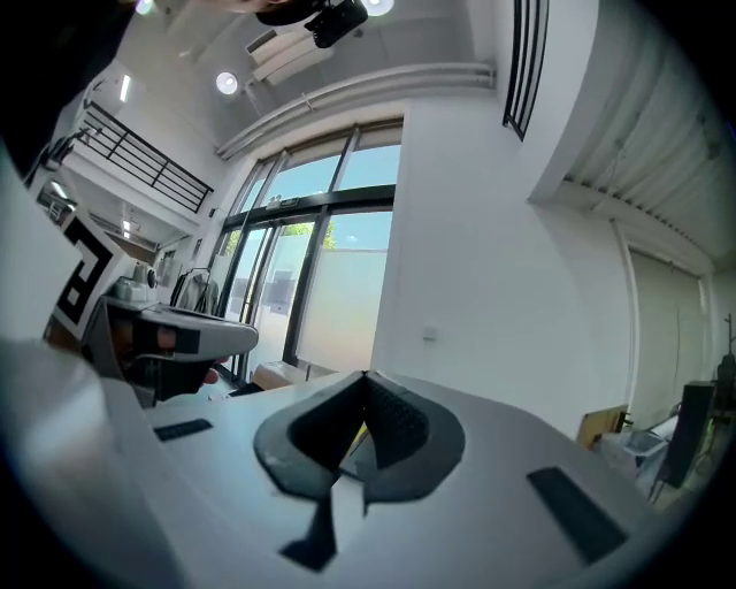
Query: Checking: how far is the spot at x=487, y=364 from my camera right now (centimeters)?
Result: approximately 90.7cm
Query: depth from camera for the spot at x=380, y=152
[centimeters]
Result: approximately 204.3cm
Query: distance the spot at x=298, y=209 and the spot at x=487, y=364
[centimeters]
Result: approximately 259.7cm
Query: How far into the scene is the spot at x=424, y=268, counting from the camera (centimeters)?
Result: approximately 118.0cm
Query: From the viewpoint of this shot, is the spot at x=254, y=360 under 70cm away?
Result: nope
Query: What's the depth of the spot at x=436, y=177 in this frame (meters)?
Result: approximately 1.324m
